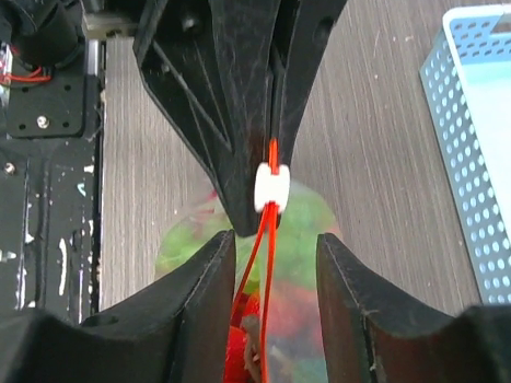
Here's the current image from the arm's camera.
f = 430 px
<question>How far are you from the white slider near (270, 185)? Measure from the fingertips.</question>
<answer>1.9 centimetres</answer>
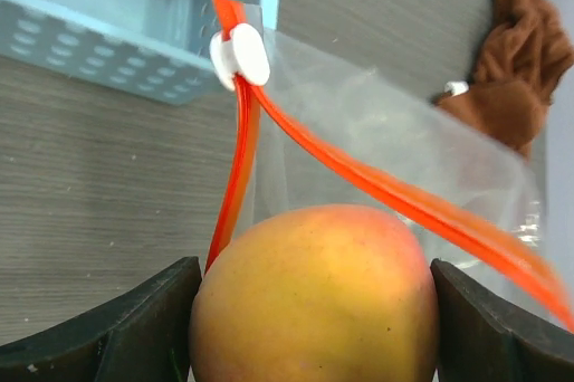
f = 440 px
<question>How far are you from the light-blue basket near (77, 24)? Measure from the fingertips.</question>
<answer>13.4 centimetres</answer>
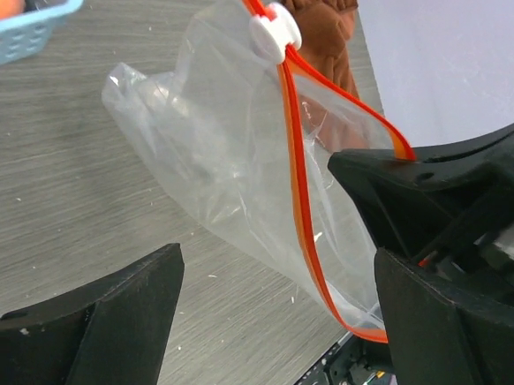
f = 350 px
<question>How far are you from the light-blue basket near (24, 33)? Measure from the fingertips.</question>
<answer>22.7 centimetres</answer>
